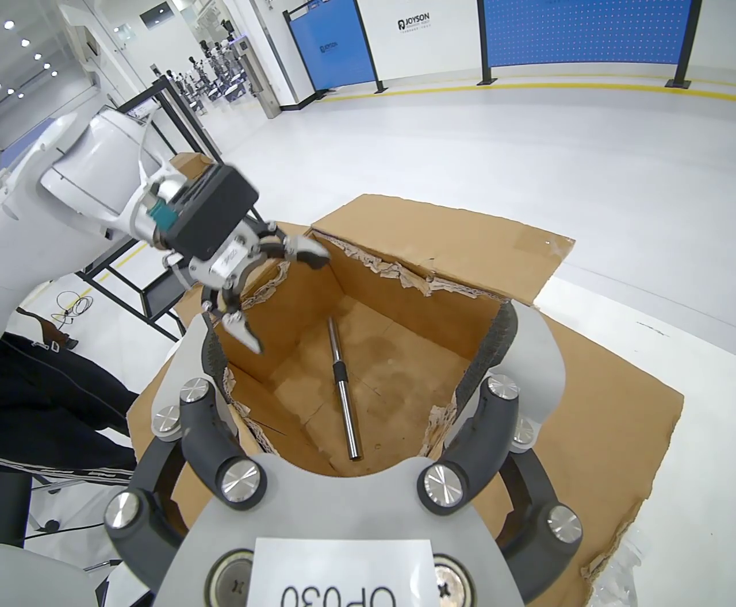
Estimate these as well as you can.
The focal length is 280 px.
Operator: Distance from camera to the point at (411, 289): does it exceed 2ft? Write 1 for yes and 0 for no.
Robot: 0
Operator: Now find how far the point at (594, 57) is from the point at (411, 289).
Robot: Roughly 9.2ft
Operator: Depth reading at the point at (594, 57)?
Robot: Roughly 5.6ft
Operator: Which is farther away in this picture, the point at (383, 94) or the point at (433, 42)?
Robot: The point at (383, 94)
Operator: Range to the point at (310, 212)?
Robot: Roughly 6.6ft
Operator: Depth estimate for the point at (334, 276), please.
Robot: Roughly 1.5ft
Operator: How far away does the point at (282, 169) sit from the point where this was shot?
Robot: Roughly 8.9ft
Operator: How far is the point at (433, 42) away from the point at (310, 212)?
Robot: Roughly 7.3ft
